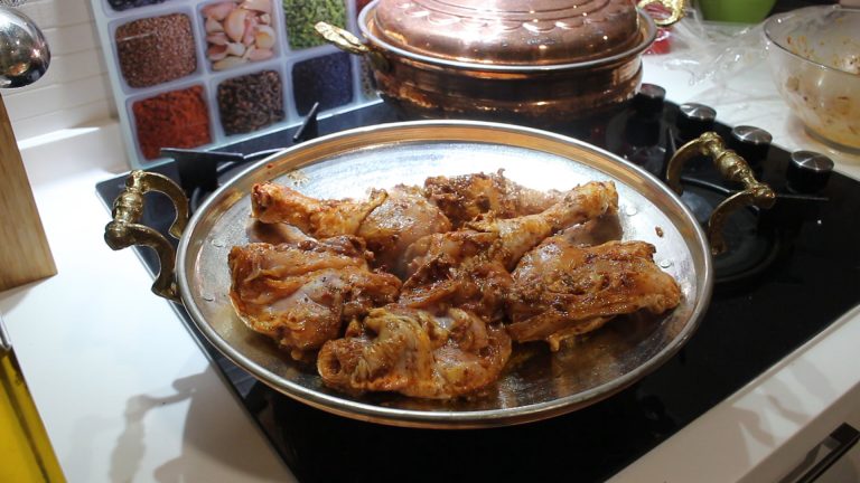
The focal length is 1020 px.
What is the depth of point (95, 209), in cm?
73.6
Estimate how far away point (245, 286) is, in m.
0.540
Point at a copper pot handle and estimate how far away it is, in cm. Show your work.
Location: (146, 234)
Edges: (134, 170), (168, 299)
Span in the image = sqrt((168 - 134)^2 + (299 - 170)^2) = 133 px
True span: about 7.0 cm
Distance from the camera = focal length * true span / span in the image = 1020 * 7.0 / 133 = 53.7 cm
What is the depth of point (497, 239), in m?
0.584
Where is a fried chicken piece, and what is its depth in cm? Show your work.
Location: (491, 254)
Edges: (399, 301), (614, 189)
Span in the image = sqrt((614 - 399)^2 + (301 - 189)^2) = 242 px
True span: about 13.6 cm
Distance from the camera = focal length * true span / span in the image = 1020 * 13.6 / 242 = 57.3 cm
